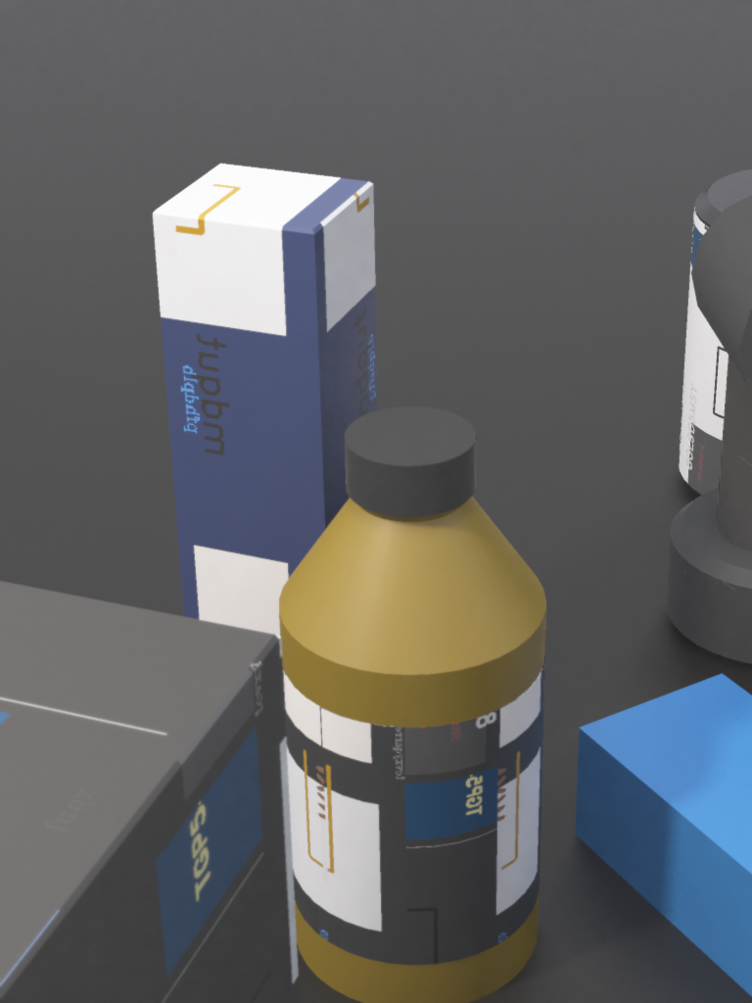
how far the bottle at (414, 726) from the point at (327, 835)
4.4 cm.

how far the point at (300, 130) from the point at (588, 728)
63.3 cm.

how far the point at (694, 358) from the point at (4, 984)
48.0 cm.

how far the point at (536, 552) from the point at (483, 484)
5.3 cm.

